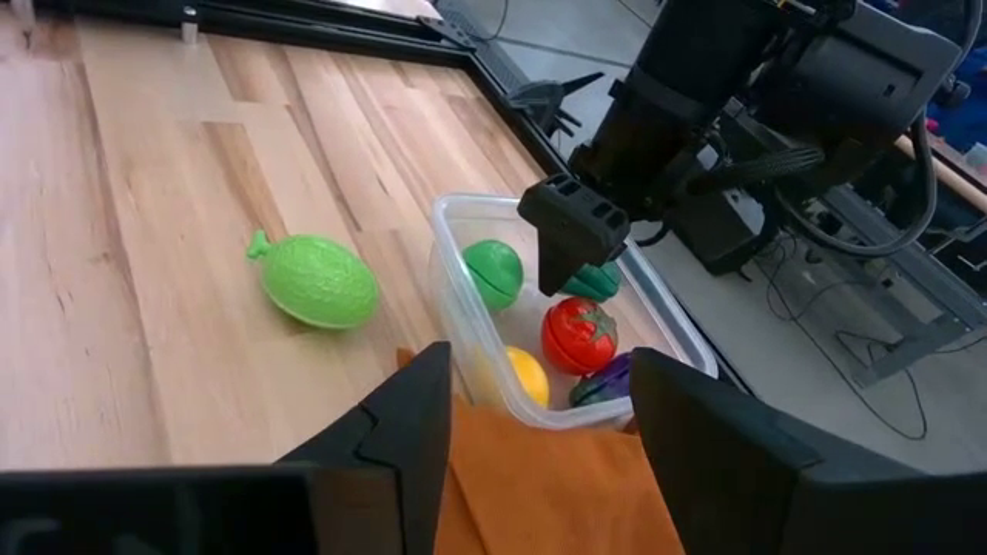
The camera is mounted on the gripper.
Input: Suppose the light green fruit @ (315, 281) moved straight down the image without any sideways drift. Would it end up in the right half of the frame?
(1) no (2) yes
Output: 1
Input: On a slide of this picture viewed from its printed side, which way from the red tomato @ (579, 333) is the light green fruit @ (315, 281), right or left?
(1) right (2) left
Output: 2
